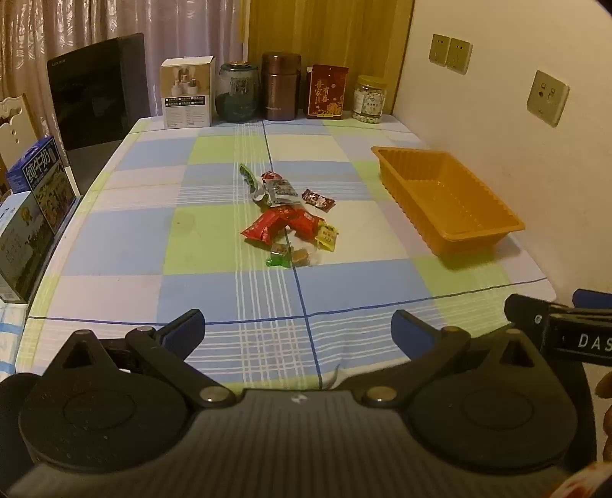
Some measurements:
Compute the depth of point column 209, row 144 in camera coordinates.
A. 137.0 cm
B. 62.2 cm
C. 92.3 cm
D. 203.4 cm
B.
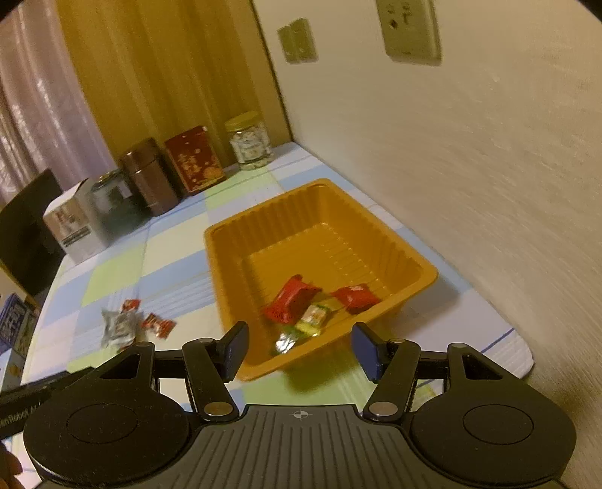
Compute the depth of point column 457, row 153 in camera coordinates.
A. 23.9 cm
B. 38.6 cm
A.
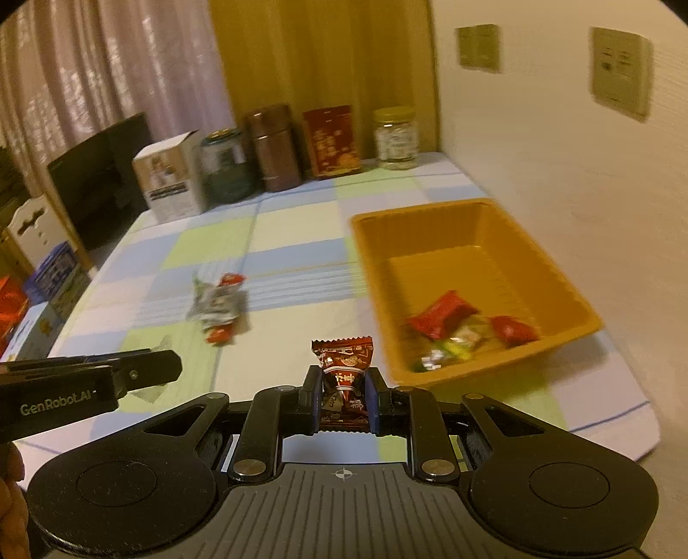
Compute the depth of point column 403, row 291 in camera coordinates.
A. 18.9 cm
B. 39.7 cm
B.
